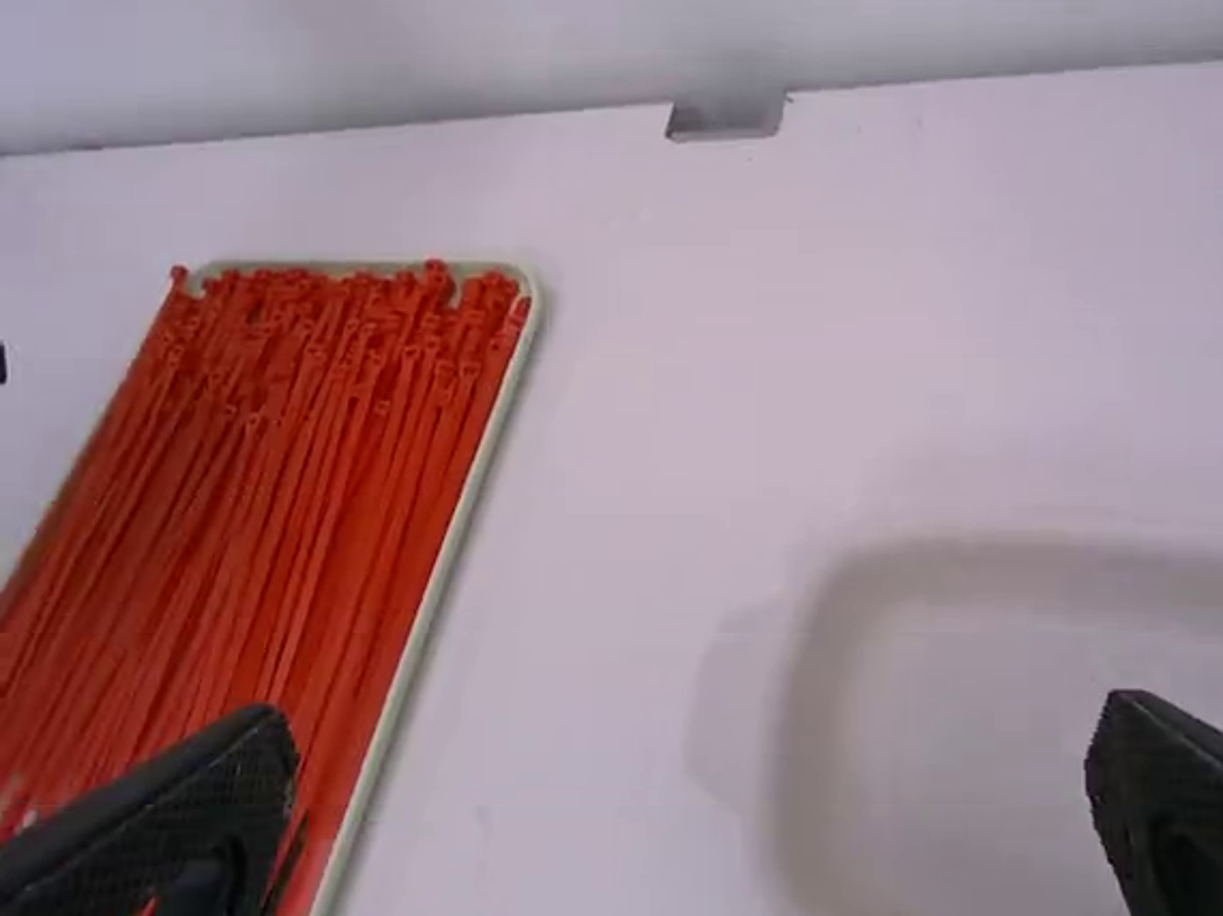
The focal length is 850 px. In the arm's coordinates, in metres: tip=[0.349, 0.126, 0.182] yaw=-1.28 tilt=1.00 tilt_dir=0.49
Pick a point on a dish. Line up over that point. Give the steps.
Dish: pixel (1009, 728)
Going straight down, the gripper lands at: (894, 850)
Gap right in the image ≈ 0.042 m
Gap up in the image ≈ 0.035 m
Image right, in the arm's axes = (cos(yaw), sin(yaw)) = (cos(-1.28), sin(-1.28)) = (0.287, -0.958)
Image up, in the arm's axes = (-sin(yaw), cos(yaw)) = (0.958, 0.287)
Move = gap right × image right + gap up × image up = 0.042 × (0.287, -0.958) + 0.035 × (0.958, 0.287) = (0.046, -0.030) m
New position = tip + move = (0.349, 0.126) + (0.046, -0.030) = (0.395, 0.096) m
Distance to move = √(0.046² + (-0.030)²) = 0.055 m
Lined up before moving (within 0.02 m)? 0.055 ≥ 0.02, so no
